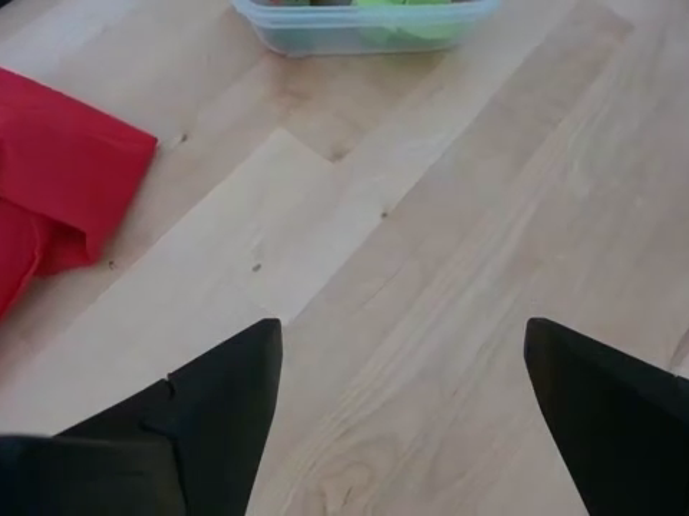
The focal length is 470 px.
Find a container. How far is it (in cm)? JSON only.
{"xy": [382, 27], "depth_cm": 29.3}
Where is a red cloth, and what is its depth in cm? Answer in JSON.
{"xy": [25, 166], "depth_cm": 23.5}
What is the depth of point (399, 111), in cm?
31.8
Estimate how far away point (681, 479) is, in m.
0.062
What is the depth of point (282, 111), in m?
0.311
